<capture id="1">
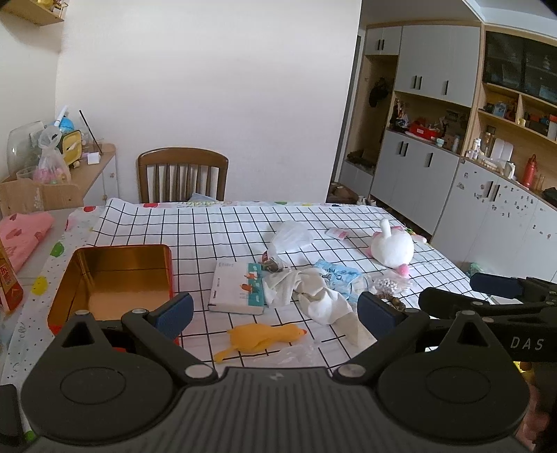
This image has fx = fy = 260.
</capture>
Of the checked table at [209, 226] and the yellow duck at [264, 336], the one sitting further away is the checked table.
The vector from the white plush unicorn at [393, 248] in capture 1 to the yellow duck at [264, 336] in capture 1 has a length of thirty-six centimetres.
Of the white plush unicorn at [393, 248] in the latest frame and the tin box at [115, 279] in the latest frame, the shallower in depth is the tin box.
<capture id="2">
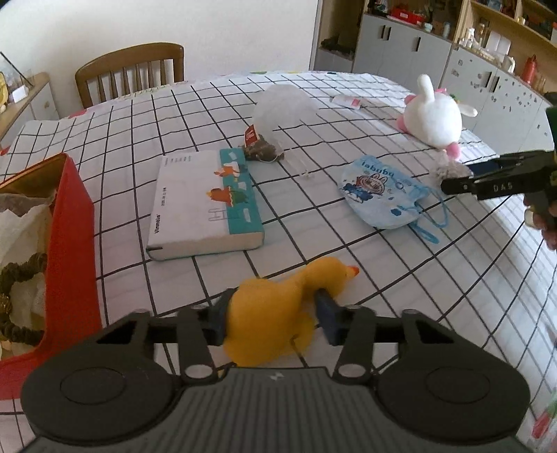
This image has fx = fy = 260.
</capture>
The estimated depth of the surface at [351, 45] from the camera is two hundred eighteen centimetres.
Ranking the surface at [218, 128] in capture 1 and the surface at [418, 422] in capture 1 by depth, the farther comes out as the surface at [218, 128] in capture 1.
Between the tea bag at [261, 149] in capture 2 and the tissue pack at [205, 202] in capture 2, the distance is ten centimetres.
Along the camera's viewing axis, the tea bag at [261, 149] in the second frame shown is twenty-six centimetres out.
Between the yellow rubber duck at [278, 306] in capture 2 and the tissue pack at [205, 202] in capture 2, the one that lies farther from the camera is the tissue pack.
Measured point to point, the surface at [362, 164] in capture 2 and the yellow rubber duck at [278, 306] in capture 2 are twenty-one centimetres apart.
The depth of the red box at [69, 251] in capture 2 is thirteen centimetres.
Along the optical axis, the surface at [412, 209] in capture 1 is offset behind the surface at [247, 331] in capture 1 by two hundred two centimetres.
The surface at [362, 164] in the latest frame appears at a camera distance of twenty-seven centimetres.
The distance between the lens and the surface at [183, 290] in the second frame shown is seventeen centimetres.
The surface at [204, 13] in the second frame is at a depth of seventy-eight centimetres.
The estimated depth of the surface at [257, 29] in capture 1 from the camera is one hundred two centimetres.
